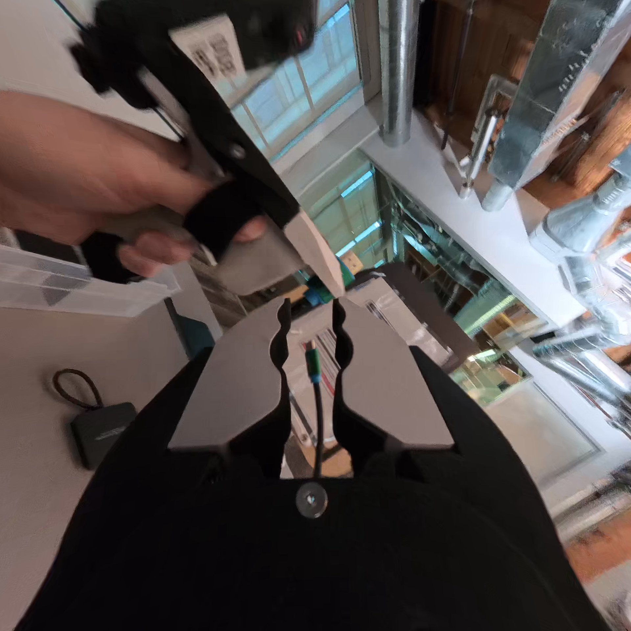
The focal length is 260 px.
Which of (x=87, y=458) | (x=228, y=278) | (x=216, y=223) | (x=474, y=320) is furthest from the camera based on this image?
(x=474, y=320)

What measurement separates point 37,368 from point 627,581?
224.80 inches

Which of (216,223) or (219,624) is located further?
(216,223)

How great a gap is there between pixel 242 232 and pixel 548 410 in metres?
4.44

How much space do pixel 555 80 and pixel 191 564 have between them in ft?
7.94

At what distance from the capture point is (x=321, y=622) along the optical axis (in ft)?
0.12

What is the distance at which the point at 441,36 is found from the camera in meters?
2.65

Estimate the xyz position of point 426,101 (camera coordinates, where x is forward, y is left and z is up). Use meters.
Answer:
(3.216, -1.352, 2.605)

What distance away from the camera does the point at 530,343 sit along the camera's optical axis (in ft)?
10.45

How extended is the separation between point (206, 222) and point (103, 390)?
35.1 centimetres

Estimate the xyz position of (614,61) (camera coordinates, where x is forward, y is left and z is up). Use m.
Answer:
(1.574, -1.775, 1.509)

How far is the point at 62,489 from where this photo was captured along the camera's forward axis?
254 millimetres

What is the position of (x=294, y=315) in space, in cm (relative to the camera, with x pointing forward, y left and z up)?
(54.9, 4.3, 0.0)

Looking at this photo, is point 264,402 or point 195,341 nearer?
point 264,402

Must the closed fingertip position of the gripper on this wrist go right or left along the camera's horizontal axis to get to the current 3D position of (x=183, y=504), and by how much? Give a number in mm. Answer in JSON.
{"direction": "left", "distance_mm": 23}

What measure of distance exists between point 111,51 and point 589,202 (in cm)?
280.0

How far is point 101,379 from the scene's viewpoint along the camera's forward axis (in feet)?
1.17

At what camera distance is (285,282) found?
4.39 metres

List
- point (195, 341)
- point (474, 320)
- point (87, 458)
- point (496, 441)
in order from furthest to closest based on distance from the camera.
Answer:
point (474, 320) > point (195, 341) > point (87, 458) > point (496, 441)

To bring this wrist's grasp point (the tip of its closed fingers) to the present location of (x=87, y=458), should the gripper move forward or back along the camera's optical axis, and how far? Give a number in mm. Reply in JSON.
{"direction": "forward", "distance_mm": 132}

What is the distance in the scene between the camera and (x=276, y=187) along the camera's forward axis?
0.12 m

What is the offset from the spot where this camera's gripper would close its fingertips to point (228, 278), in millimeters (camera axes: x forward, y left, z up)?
(1, 47, 13)

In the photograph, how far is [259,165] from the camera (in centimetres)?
12.0

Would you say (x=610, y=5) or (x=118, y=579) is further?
(x=610, y=5)

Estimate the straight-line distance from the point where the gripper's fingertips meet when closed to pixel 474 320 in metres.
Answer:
5.60

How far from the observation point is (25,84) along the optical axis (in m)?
1.79

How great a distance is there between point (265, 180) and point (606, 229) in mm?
2871
